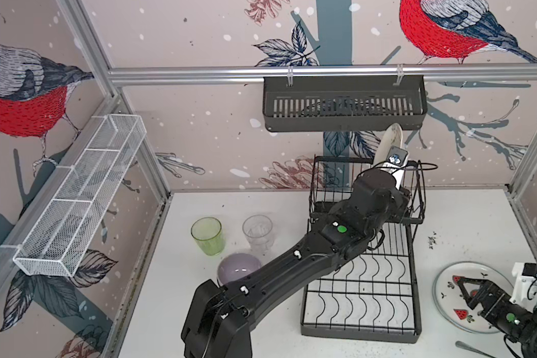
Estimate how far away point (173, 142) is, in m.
1.129
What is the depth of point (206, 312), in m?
0.494
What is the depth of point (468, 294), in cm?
74.1
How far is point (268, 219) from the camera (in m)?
1.041
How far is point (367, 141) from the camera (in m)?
1.149
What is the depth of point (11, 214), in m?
0.689
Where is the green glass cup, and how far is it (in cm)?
(207, 231), 102.7 cm
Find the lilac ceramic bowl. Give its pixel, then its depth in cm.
(229, 270), 94.1 cm
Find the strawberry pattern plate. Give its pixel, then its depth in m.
(448, 296), 0.963 m
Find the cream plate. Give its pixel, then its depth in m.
(393, 133), 0.870 m
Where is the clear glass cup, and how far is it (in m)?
(258, 229), 1.089 m
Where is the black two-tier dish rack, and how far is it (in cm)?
(374, 296), 96.1 cm
